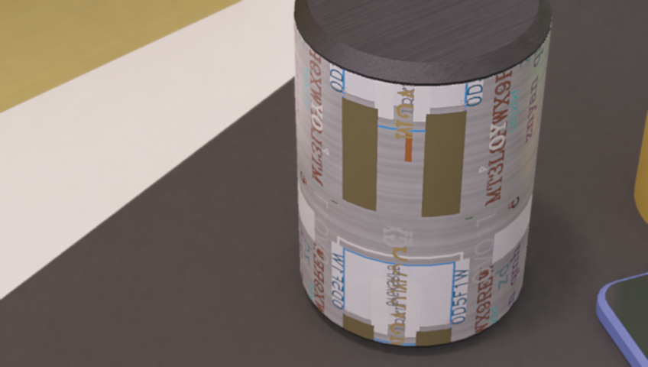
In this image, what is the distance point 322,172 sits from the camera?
16.27 inches

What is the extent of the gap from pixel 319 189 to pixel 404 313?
4.8 centimetres

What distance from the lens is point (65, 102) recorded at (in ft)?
1.80

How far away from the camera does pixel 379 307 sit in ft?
1.42

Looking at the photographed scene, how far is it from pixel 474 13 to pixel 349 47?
39 mm

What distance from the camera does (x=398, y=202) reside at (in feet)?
1.32

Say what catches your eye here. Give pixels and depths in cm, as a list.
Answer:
- can (416, 160): 39.2 cm

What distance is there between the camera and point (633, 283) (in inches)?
17.95

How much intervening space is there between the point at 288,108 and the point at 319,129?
140mm

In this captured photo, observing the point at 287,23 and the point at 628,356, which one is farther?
the point at 287,23

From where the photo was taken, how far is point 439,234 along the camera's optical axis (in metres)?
0.41

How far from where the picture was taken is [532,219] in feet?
1.62

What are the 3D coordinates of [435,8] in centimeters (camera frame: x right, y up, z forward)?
(3.2, 4.9, 39.6)

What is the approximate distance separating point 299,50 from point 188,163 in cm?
13.0

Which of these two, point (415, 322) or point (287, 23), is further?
point (287, 23)

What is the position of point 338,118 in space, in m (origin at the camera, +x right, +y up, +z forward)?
(0.004, 0.018, 0.394)

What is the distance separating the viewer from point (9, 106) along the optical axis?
0.54m

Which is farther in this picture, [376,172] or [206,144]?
[206,144]
